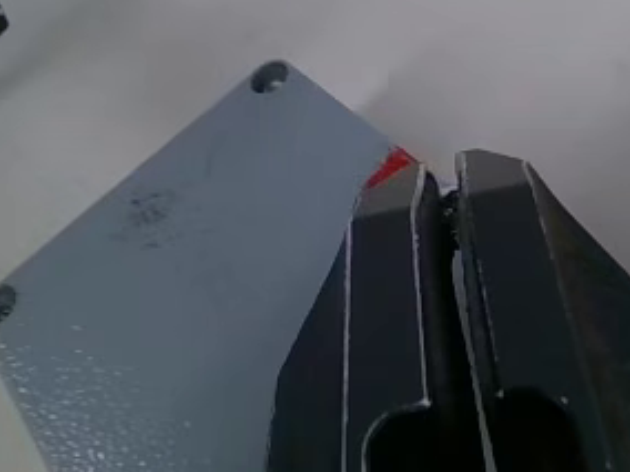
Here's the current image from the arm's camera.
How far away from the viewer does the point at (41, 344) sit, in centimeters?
The point at (41, 344) sits about 12.8 cm away.
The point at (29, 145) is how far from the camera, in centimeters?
Approximately 22.8 cm.
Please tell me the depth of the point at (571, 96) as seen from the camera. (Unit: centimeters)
Maybe 18.1 cm.
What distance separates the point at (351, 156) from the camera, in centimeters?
It's about 13.3 cm away.
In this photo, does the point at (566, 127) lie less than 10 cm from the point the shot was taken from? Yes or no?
no
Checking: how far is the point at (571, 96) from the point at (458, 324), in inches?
roughly 4.8 in
